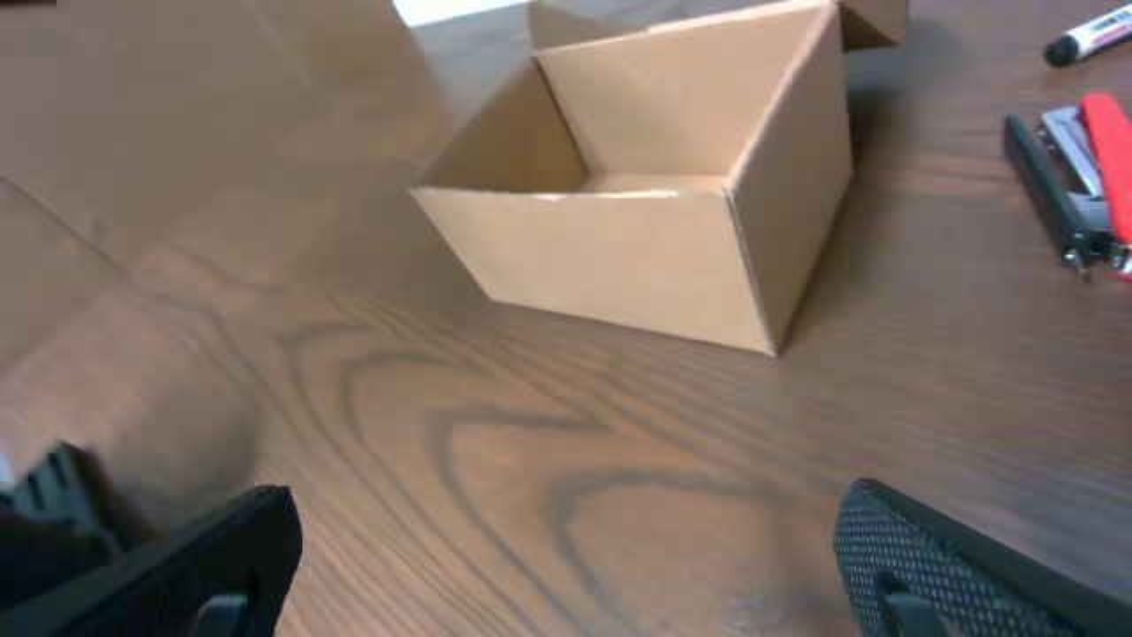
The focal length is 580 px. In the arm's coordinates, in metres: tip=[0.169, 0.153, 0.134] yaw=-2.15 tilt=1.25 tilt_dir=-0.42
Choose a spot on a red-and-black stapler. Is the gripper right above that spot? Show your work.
Red-and-black stapler: pixel (1074, 165)
Spot straight below the gripper: below the image
Gap right in the image ≈ 0.183 m
Gap up in the image ≈ 0.178 m
Image right, in the arm's axes = (cos(yaw), sin(yaw)) = (cos(-2.15), sin(-2.15)) = (-0.547, -0.837)
Image up, in the arm's axes = (-sin(yaw), cos(yaw)) = (0.837, -0.547)
Move = gap right · image right + gap up · image up = 0.183 · (-0.547, -0.837) + 0.178 · (0.837, -0.547) = (0.049, -0.251) m
Goal = tip + move = (0.169, 0.153) + (0.049, -0.251) = (0.218, -0.098) m
Distance to move = √(0.049² + (-0.251)²) = 0.256 m
Lined up (within 0.02 m)? 0.256 ≥ 0.02, so no
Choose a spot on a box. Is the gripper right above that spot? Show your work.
Box: pixel (694, 239)
Spot straight below the gripper: below the image
Gap right in the image ≈ 0.026 m
Gap up in the image ≈ 0.138 m
Image right, in the arm's axes = (cos(yaw), sin(yaw)) = (cos(-2.15), sin(-2.15)) = (-0.547, -0.837)
Image up, in the arm's axes = (-sin(yaw), cos(yaw)) = (0.837, -0.547)
Move = gap right · image right + gap up · image up = 0.026 · (-0.547, -0.837) + 0.138 · (0.837, -0.547) = (0.101, -0.097) m
Goal = tip + move = (0.169, 0.153) + (0.101, -0.097) = (0.270, 0.056) m
Distance to move = √(0.101² + (-0.097)²) = 0.140 m
Lined up (within 0.02 m)? 0.140 ≥ 0.02, so no
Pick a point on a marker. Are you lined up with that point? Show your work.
Marker: pixel (1099, 34)
Spot straight below the gripper: below the image
Gap right in the image ≈ 0.243 m
Gap up in the image ≈ 0.273 m
Image right, in the arm's axes = (cos(yaw), sin(yaw)) = (cos(-2.15), sin(-2.15)) = (-0.547, -0.837)
Image up, in the arm's axes = (-sin(yaw), cos(yaw)) = (0.837, -0.547)
Move = gap right · image right + gap up · image up = 0.243 · (-0.547, -0.837) + 0.273 · (0.837, -0.547) = (0.096, -0.353) m
Goal = tip + move = (0.169, 0.153) + (0.096, -0.353) = (0.265, -0.200) m
Distance to move = √(0.096² + (-0.353)²) = 0.366 m
Lined up (within 0.02 m)? 0.366 ≥ 0.02, so no
